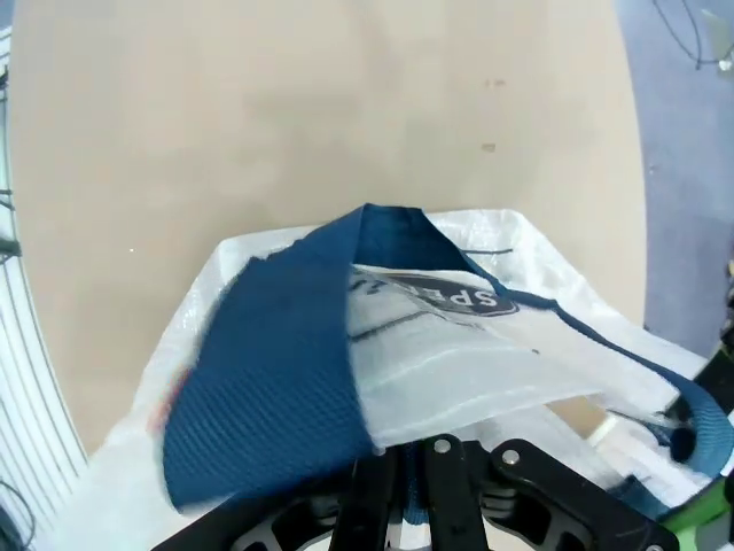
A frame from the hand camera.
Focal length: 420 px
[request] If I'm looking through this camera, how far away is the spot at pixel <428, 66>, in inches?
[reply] Estimated at 12.3 inches.
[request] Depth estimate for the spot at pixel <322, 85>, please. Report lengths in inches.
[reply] 11.7 inches or so.
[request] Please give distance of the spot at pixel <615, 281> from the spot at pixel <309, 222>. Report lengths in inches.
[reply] 13.1 inches or so.
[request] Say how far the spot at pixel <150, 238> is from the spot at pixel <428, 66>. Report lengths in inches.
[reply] Straight line: 10.4 inches.
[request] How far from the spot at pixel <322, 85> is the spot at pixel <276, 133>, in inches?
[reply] It comes to 2.1 inches.
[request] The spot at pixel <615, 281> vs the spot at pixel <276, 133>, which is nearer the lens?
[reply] Should be the spot at pixel <276, 133>.
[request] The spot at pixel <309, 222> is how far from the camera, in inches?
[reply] Estimated at 12.5 inches.
